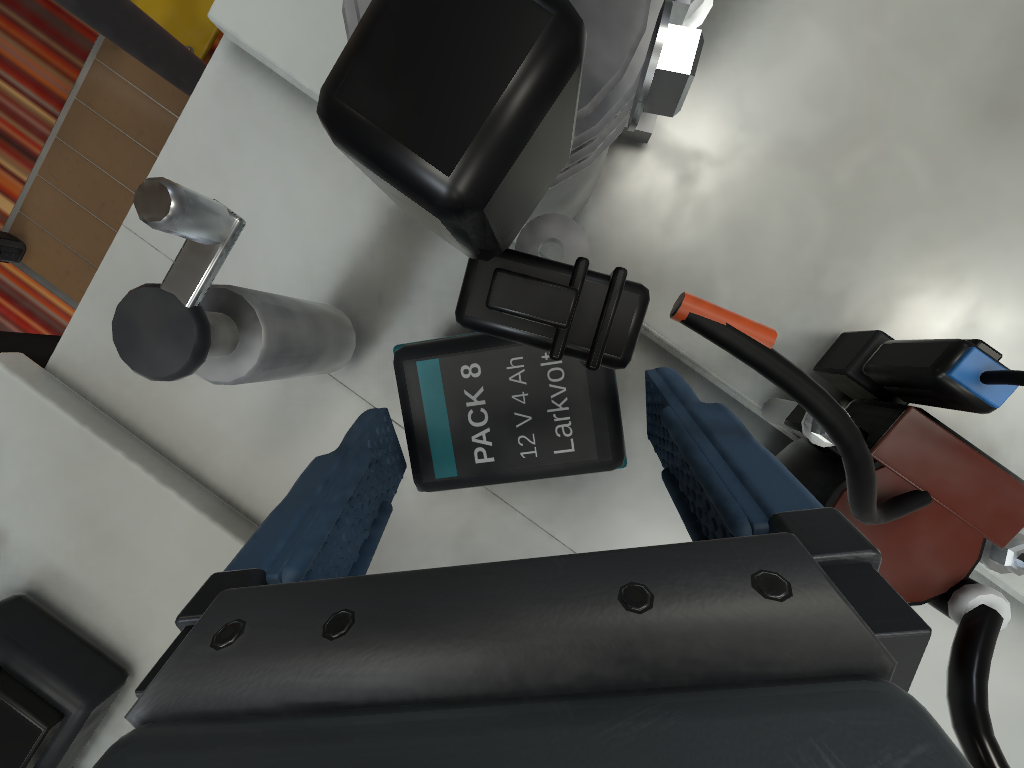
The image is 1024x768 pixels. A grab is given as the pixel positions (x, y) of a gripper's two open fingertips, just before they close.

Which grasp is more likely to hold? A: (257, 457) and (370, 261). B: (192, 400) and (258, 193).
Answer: B

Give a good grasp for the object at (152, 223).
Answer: [[125, 261], [301, 359]]

